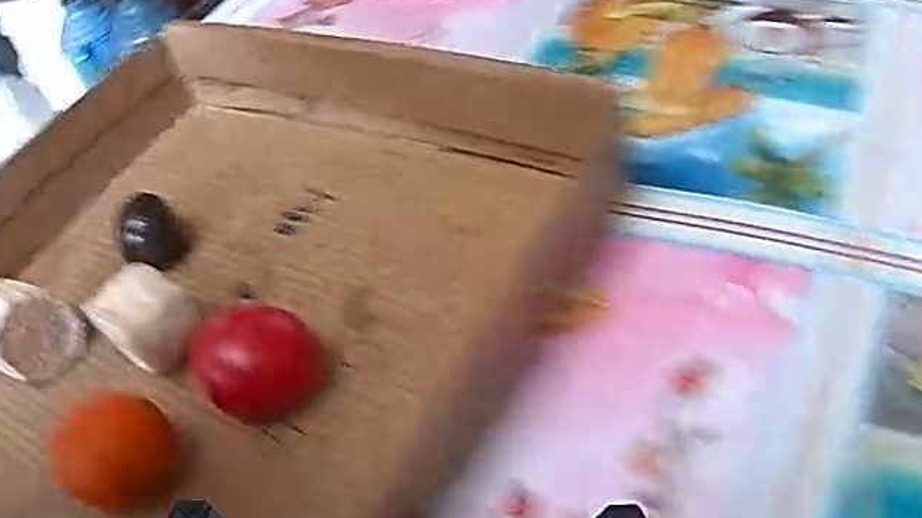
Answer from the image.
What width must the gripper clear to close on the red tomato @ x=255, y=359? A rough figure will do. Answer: 3 cm
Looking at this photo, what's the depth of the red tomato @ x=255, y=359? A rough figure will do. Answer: 22 cm
